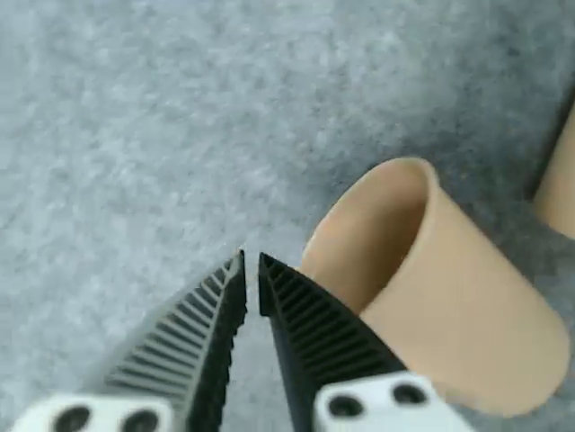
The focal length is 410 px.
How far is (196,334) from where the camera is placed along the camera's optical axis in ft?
0.311

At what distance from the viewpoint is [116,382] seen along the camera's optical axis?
82 mm

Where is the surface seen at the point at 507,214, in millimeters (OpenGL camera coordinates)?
(111, -1, -199)

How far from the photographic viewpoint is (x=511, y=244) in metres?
0.206

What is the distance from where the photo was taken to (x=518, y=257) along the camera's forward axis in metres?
0.209

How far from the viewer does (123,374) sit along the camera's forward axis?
8.4 cm

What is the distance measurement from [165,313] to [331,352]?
0.041 metres

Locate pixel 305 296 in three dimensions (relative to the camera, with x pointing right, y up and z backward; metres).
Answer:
(0.007, -0.022, -0.107)

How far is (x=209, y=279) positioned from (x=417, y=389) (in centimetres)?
6.1

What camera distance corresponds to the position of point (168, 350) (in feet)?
0.292

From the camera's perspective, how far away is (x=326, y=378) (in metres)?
0.083

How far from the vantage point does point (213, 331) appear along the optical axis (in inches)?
3.80

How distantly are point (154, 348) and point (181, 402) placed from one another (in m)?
0.016

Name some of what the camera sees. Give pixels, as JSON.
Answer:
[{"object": "paper cup", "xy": [431, 305]}, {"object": "grey worktop", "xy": [136, 117]}]
